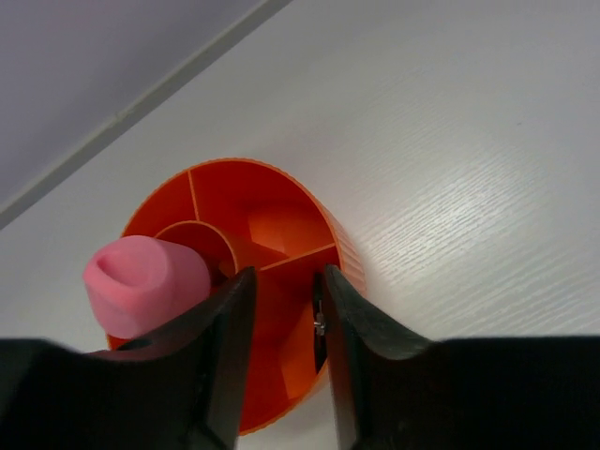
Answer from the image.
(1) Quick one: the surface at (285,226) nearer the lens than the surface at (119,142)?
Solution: yes
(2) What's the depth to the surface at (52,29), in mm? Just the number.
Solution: 311
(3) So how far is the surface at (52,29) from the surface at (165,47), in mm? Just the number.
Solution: 96
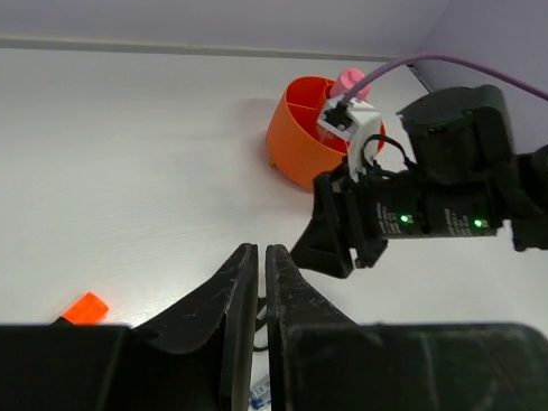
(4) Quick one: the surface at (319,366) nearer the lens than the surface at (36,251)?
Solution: yes
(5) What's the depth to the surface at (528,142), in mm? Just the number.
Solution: 823
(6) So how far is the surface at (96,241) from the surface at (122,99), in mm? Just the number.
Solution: 221
